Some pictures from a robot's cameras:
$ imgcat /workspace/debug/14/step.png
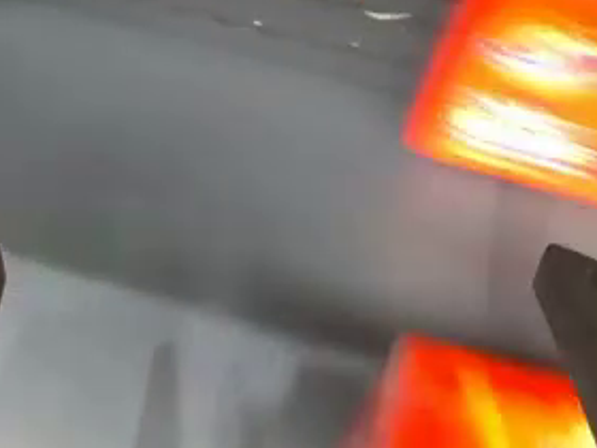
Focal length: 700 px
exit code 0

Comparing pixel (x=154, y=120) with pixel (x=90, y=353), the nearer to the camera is pixel (x=90, y=353).
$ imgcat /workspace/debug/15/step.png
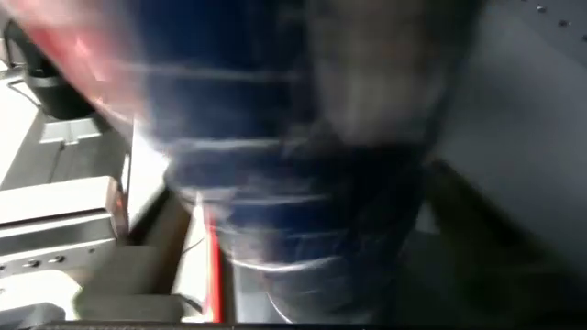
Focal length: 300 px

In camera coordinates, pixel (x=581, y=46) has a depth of 24.0 cm.
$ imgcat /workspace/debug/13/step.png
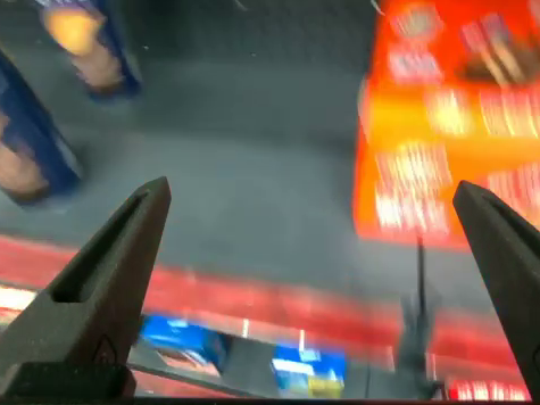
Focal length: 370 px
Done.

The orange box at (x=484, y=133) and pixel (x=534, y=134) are 2.6 cm apart.
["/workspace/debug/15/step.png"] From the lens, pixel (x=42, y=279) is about 31.2 cm away.
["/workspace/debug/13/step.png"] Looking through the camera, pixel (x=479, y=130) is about 20.4 cm away.
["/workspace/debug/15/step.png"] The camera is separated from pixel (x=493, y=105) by 25.3 cm.
